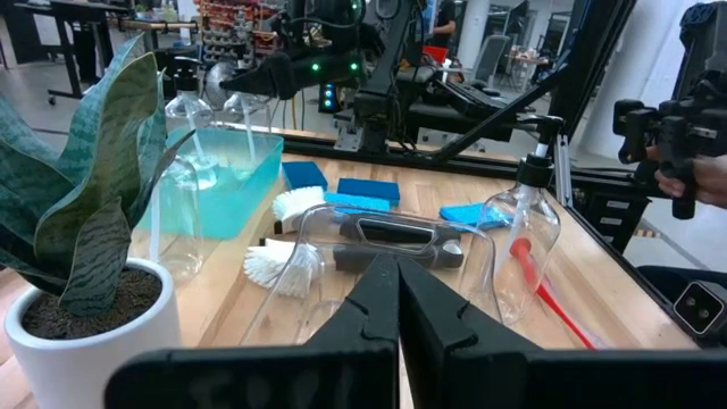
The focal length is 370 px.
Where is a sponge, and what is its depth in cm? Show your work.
Location: (303, 175)
Edge pixels: (285, 176), (323, 176)
Apparent size = 323 − 285 = 38 px
Physical size ≈ 6.5 cm
Distance = focal length × physical size / apparent size = 370 × 6.5 / 38 = 63.3 cm
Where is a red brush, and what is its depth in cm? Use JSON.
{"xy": [520, 244], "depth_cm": 35.5}
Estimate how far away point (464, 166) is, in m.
0.767
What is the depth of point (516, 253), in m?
0.362
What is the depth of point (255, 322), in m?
0.371
